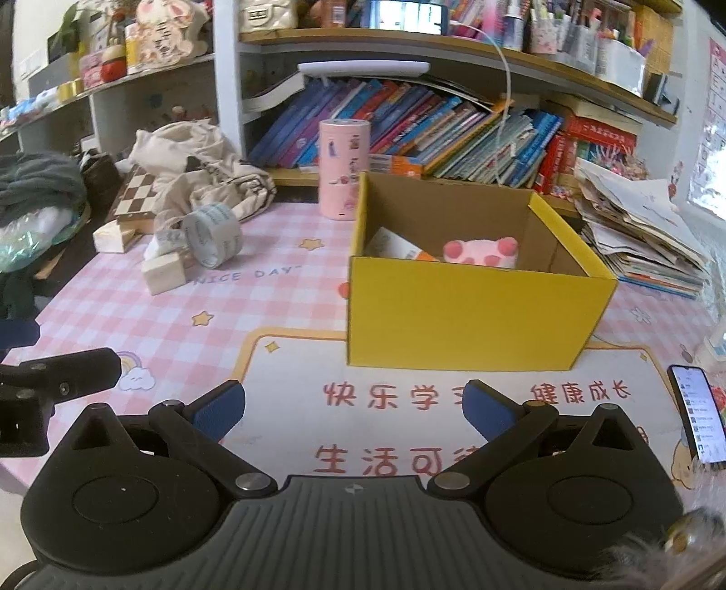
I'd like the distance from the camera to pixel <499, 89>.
About 58.7 cm from the camera.
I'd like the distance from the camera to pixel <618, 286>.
About 44.0 cm from the camera.
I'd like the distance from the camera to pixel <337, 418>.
About 27.0 cm from the camera.
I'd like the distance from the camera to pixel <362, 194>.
About 34.1 cm from the camera.
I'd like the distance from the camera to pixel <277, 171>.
About 64.7 cm from the camera.
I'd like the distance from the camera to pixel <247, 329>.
About 35.0 cm from the camera.
